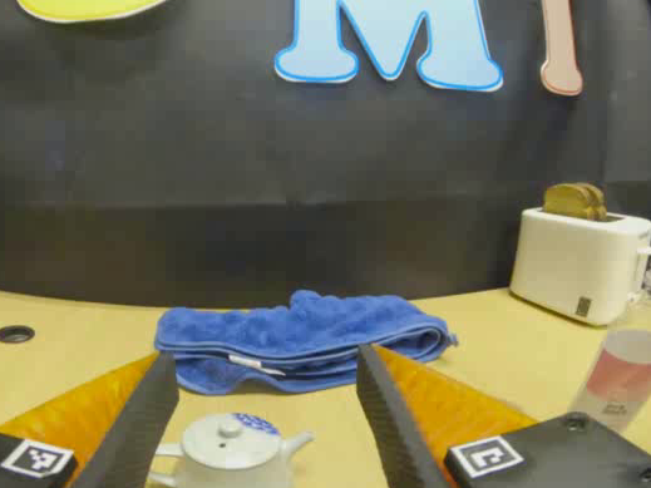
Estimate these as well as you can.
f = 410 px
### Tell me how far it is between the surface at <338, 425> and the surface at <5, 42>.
Approximately 70.8 cm.

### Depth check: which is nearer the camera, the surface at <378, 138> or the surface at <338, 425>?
The surface at <338, 425>.

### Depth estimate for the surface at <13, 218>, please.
Approximately 47.3 cm.

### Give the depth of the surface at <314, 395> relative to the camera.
Approximately 39.6 cm.

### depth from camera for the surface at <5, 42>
Approximately 37.6 cm.

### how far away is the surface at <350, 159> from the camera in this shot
Approximately 56.7 cm.

